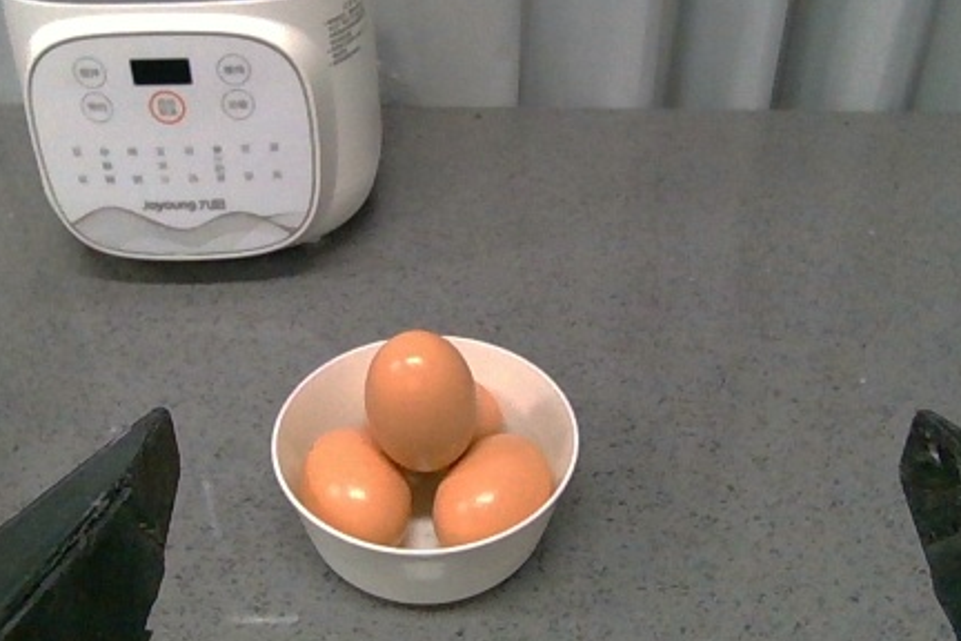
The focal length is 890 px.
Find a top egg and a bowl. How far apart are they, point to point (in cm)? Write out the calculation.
Top egg: at (421, 406), depth ≈ 32.3 cm
Bowl: at (417, 573), depth ≈ 30.8 cm
Gap across the image ≈ 5.6 cm
Depth gap = 32.3 - 30.8 = 1.5 cm
Straight-line distance = √(gap across the image² + depth gap²) = √(5.6² + 1.5²) = 5.8 cm
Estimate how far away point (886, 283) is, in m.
0.516
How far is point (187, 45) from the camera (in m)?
0.441
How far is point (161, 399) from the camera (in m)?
0.432
